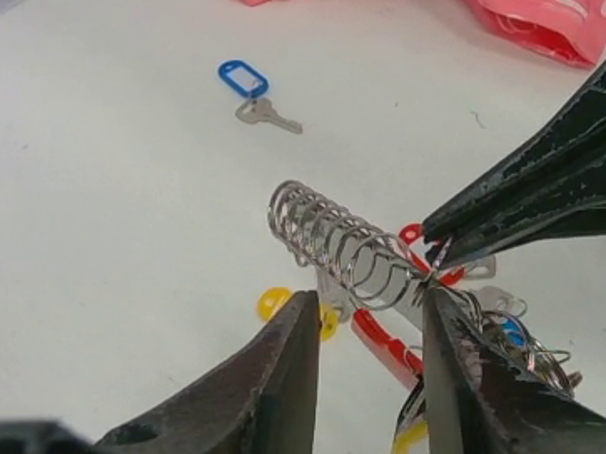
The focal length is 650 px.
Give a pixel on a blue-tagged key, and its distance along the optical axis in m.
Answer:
(252,90), 0.479 m

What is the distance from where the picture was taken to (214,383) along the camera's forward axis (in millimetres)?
95

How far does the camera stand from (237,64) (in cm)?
49.9

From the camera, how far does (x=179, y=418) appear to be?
0.08 m

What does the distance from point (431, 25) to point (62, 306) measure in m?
0.33

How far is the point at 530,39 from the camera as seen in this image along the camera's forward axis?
1.530 feet

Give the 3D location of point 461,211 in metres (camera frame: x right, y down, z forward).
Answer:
(0.036, -0.004, 0.147)

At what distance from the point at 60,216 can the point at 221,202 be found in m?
0.10

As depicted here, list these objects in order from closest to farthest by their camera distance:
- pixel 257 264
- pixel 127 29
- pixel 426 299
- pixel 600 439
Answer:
pixel 600 439, pixel 426 299, pixel 257 264, pixel 127 29

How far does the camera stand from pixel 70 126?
0.49 meters

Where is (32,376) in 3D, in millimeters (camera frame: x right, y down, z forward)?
(-146, 81, 372)

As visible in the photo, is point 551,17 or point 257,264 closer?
point 257,264

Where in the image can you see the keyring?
(353, 254)

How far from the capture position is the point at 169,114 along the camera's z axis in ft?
1.57

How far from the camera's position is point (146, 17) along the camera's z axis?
552mm

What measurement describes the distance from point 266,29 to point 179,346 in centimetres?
27.3

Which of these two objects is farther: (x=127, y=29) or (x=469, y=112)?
(x=127, y=29)

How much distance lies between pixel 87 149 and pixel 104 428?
0.20m

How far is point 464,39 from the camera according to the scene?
0.49 m
